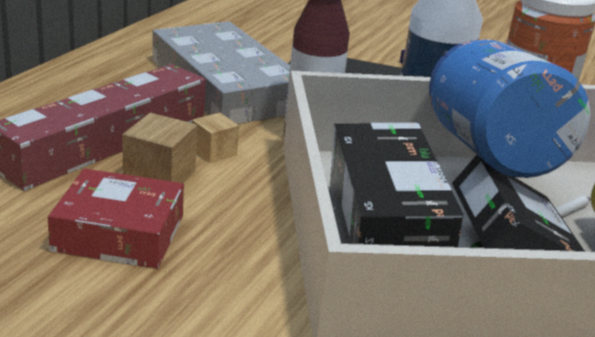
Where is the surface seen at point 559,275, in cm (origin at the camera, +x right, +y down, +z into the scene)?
(15.2, 6.2, 47.3)

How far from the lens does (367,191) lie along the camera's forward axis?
1.729ft

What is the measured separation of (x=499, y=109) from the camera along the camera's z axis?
55.1 centimetres

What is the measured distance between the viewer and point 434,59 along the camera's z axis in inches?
28.22

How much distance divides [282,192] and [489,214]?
172mm

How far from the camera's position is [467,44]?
63.8 centimetres

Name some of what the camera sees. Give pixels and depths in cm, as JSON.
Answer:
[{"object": "cube", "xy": [160, 149], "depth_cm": 61.0}, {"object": "box", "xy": [117, 217], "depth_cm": 53.7}]

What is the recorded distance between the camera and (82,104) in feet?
2.155

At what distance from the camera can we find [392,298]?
47.1cm

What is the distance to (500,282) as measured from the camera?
47.2 centimetres

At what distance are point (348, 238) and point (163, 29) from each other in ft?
1.299

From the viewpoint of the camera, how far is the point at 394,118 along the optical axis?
69.7 centimetres

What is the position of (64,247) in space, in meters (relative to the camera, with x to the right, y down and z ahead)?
(-0.160, 0.054, 0.543)

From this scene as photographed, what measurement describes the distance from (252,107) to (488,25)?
0.455 m

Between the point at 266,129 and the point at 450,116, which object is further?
the point at 266,129

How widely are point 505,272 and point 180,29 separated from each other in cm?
49.8
